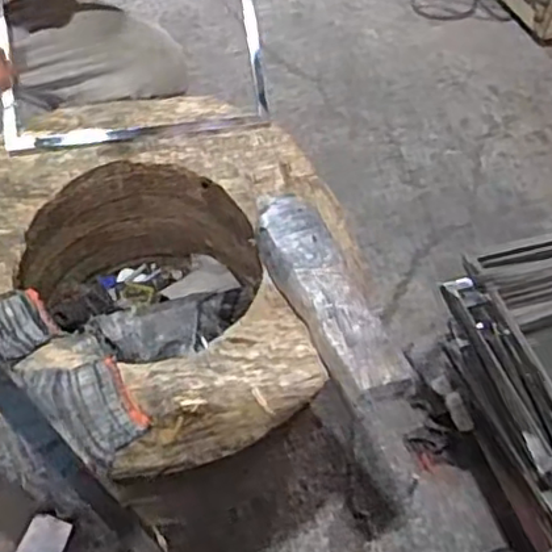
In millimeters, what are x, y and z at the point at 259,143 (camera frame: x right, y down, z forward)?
(-23, -186, 1025)

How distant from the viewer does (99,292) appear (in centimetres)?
107.3

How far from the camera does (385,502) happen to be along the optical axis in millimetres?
1141

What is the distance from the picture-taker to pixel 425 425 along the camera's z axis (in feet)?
3.90

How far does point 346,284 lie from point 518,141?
2.986 ft

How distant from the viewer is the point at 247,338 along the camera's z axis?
85.3 centimetres

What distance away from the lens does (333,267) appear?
84.6 cm

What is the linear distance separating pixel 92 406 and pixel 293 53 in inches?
47.66

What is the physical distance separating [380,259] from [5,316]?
30.17 inches

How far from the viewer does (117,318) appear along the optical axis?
1.04 metres

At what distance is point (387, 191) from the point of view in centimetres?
148.8

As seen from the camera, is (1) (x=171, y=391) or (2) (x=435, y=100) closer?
(1) (x=171, y=391)

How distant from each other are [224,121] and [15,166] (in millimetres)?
292

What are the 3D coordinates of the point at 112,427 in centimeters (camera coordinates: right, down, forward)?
(-16.5, 15.1, 76.2)

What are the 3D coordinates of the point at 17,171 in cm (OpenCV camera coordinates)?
(-34.5, -14.0, 97.0)

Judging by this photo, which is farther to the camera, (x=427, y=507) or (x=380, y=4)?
(x=380, y=4)

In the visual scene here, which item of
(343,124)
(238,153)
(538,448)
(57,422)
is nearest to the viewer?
(57,422)

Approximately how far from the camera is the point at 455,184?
149.6cm

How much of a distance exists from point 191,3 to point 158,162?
3.402 feet

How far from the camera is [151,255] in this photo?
1.16 meters

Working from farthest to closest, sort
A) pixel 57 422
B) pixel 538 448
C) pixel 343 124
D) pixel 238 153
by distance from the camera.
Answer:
pixel 343 124
pixel 238 153
pixel 538 448
pixel 57 422

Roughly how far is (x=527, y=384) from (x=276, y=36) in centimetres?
117.1

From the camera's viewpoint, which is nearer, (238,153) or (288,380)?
(288,380)
